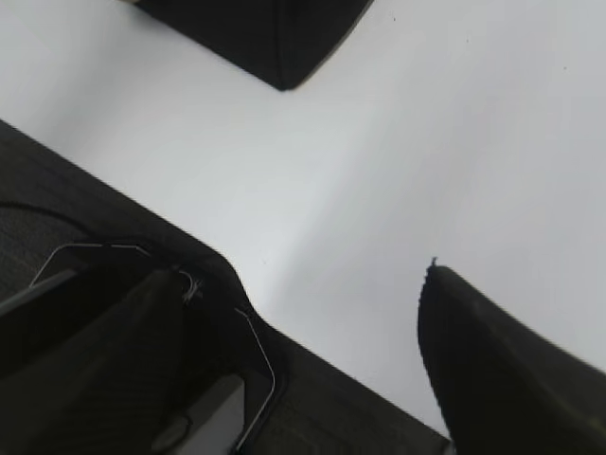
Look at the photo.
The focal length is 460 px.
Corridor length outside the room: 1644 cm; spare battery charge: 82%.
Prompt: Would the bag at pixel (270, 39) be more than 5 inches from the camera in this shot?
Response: yep

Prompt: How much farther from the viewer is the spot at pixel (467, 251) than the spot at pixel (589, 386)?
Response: 10.2 inches

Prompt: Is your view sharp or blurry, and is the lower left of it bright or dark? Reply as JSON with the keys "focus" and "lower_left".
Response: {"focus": "blurry", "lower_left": "dark"}

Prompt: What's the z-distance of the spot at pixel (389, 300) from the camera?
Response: 13.0 inches

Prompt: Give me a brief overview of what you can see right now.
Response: I'm looking down at a mostly empty white surface, with part of a dark object at the top edge of the view. Beyond the surface's edge is a dark floor, with a black item with pale edging and a dark cable at the lower left. The dark fingers of my gripper show at the bottom.

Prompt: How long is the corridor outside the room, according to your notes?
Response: The corridor outside the room is 1644 cm long.

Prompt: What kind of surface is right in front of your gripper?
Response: It is a smooth, plain white surface that looks like a tabletop.

